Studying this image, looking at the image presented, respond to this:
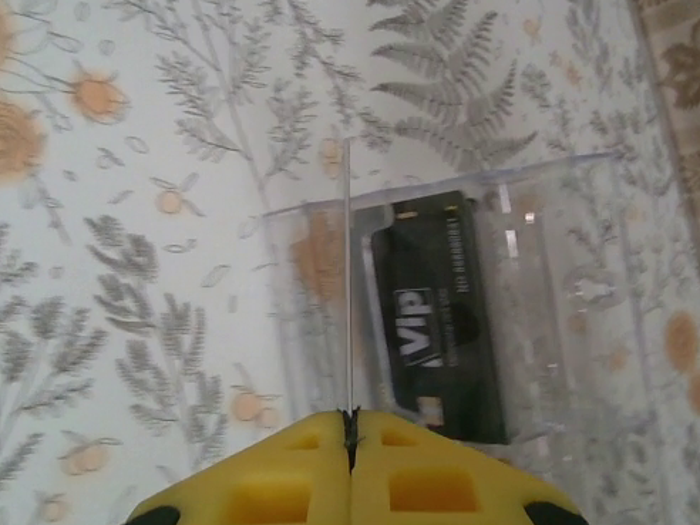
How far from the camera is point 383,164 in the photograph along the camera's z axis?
270 millimetres

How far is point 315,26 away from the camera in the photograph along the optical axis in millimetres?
255

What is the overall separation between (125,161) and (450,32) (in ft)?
0.604

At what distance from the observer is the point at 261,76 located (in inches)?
9.50

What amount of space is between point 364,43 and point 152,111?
4.34 inches

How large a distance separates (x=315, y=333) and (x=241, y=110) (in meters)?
0.103

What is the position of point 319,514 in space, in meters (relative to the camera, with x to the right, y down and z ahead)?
(-0.003, 0.028, 0.063)

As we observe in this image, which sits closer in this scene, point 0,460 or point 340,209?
point 0,460

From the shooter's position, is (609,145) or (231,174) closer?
(231,174)

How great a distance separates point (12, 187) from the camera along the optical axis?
19.5cm

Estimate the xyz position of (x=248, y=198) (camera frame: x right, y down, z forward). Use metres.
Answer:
(-0.044, -0.028, 0.237)

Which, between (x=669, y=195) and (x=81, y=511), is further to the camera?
(x=669, y=195)

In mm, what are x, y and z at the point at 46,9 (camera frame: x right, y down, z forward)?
(-115, -95, 201)

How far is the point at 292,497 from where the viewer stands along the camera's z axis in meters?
0.072

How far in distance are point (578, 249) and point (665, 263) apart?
86 mm

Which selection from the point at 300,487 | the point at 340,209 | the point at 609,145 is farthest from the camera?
the point at 609,145

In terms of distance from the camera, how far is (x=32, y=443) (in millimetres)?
196

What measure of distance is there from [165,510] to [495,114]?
28.7 cm

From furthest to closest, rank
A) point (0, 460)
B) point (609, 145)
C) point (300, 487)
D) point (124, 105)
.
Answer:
1. point (609, 145)
2. point (124, 105)
3. point (0, 460)
4. point (300, 487)

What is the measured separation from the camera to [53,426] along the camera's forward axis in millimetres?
199

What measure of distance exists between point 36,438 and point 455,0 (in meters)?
0.285

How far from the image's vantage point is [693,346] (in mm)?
386

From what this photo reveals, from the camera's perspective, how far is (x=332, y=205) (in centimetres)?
25.6
